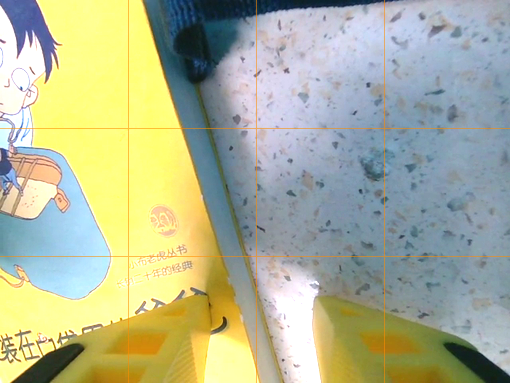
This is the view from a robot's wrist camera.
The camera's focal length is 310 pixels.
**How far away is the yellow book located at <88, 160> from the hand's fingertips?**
About 68mm straight-line.

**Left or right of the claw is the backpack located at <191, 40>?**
left

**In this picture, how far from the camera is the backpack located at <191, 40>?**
It's about 79mm away.

